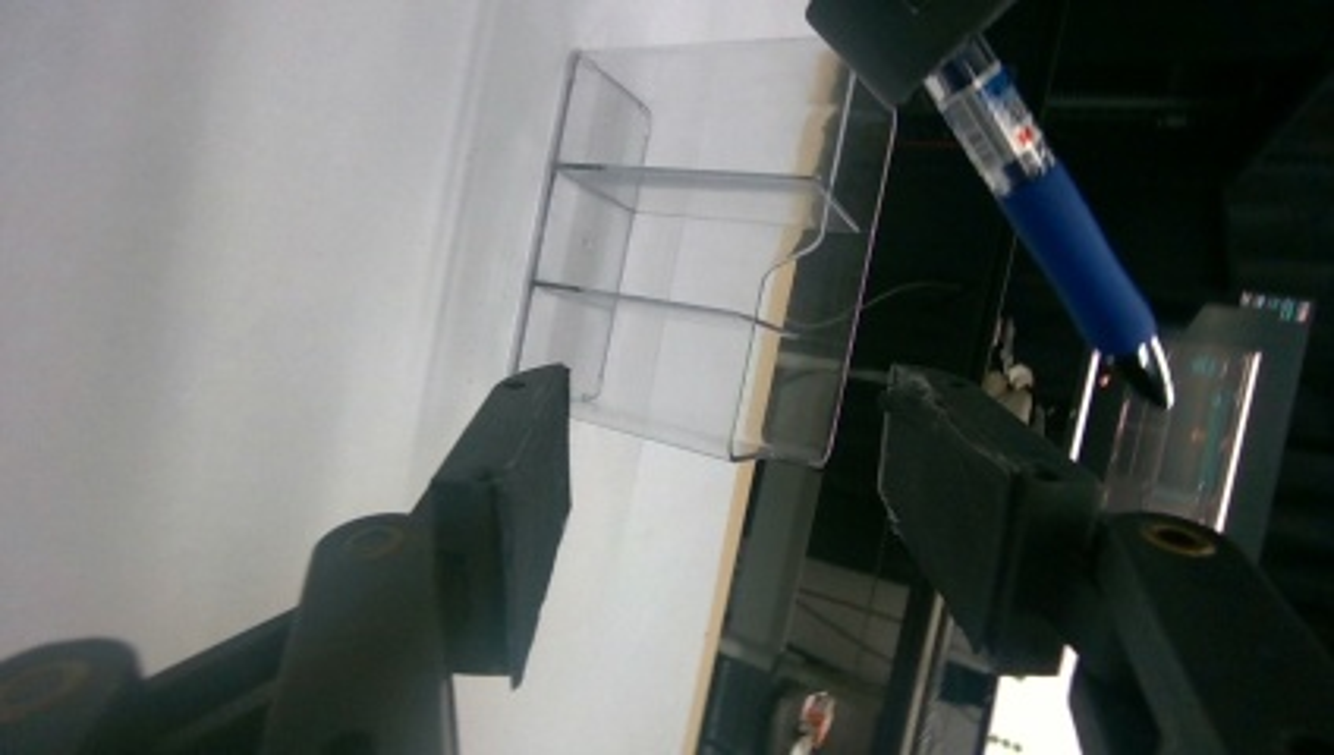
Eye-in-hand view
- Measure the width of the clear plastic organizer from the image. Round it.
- About 12 centimetres
